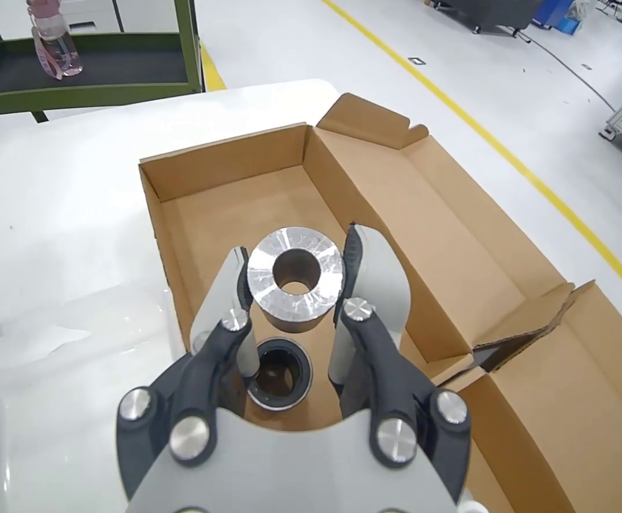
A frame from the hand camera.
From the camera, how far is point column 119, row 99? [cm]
Approximately 67 cm.
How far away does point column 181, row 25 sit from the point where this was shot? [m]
Maybe 0.61 m.
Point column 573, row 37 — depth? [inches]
Around 121 in.
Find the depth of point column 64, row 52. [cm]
Maybe 70 cm.
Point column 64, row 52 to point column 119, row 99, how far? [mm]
About 277 mm.
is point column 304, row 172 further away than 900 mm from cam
No.
